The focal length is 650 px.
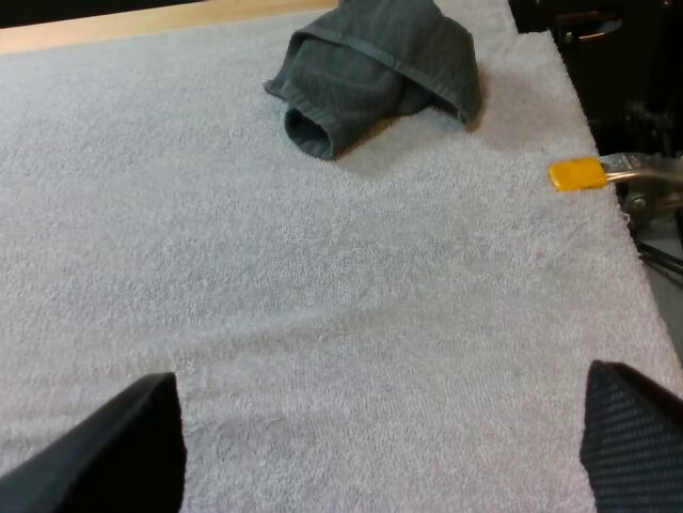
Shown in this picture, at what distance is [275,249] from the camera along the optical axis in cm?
44.7

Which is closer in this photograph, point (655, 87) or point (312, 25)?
point (312, 25)

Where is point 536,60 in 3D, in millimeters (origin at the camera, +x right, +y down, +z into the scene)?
(159, -175, 556)

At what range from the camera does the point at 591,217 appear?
433mm

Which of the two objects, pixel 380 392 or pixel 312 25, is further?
pixel 312 25

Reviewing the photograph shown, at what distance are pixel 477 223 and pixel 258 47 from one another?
30.8 centimetres

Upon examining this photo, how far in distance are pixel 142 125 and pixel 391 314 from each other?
30.2cm

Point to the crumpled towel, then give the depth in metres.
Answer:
(375, 70), 0.509 metres

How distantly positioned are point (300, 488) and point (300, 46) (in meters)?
0.380

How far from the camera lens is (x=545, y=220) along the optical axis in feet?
1.430

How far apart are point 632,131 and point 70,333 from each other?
103.0cm

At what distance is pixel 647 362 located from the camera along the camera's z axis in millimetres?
359

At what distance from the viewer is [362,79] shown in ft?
1.669

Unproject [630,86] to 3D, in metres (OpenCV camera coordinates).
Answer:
(0.469, -0.301, 1.094)

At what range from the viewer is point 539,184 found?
460mm

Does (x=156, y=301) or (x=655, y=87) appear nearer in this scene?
(x=156, y=301)

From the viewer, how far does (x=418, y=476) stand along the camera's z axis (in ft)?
1.086

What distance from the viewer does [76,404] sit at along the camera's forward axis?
15.14 inches
